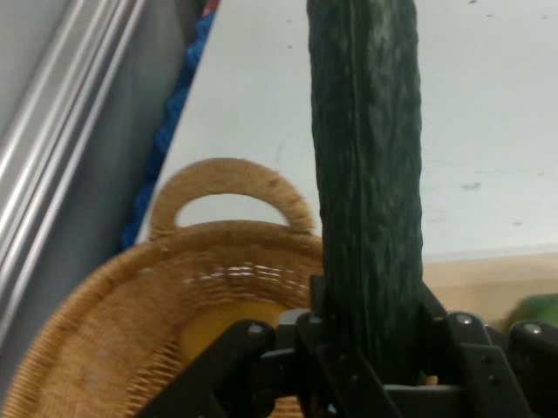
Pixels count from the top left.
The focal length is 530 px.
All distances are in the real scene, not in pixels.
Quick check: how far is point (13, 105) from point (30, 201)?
roughly 0.105 metres

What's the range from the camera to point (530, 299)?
roughly 0.344 metres

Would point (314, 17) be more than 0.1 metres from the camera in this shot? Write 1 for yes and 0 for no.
1

